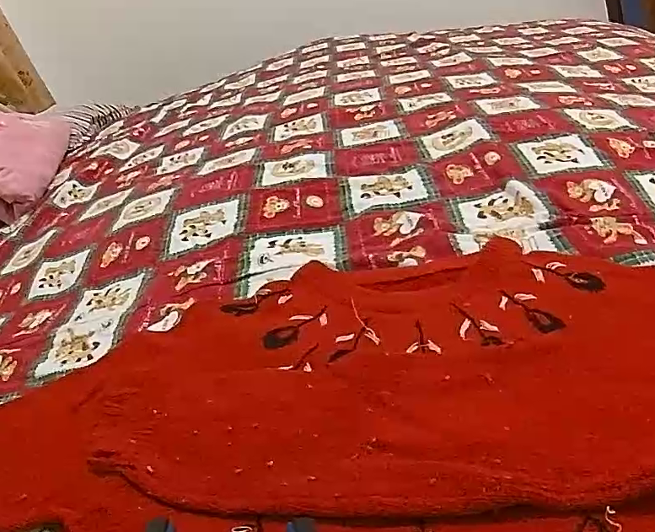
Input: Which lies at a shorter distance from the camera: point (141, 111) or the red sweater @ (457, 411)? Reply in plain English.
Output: The red sweater @ (457, 411) is closest.
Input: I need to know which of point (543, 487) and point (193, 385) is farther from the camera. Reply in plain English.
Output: Point (193, 385) is further away.
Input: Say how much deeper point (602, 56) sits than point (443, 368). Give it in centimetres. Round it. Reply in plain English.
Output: Roughly 55 cm.
